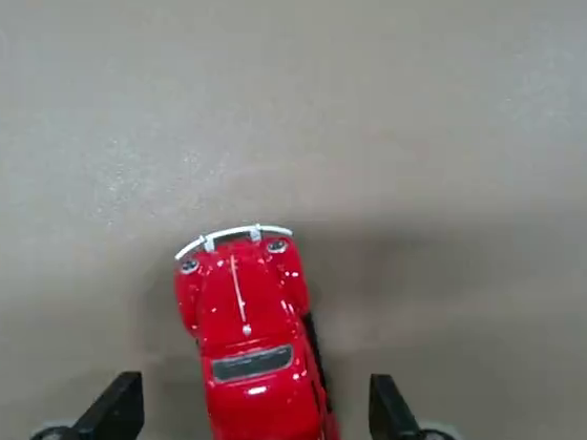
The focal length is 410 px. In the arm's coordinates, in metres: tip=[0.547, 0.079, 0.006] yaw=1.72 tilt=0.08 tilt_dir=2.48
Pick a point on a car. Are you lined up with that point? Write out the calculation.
Car: pixel (254, 372)
Where the gripper would land: (258, 381)
Gap right in the image ≈ -0.001 m
Gap up in the image ≈ 0.015 m
Image right, in the arm's axes = (cos(yaw), sin(yaw)) = (cos(1.72), sin(1.72)) = (-0.149, 0.989)
Image up, in the arm's axes = (-sin(yaw), cos(yaw)) = (-0.989, -0.149)
Move = gap right × image right + gap up × image up = -0.001 × (-0.149, 0.989) + 0.015 × (-0.989, -0.149) = (-0.015, -0.003) m
Target = tip + move = (0.547, 0.079) + (-0.015, -0.003) = (0.532, 0.076) m
Distance to move = √((-0.015)² + (-0.003)²) = 0.015 m
Lined up (within 0.02 m)? 0.015 < 0.02, so yes
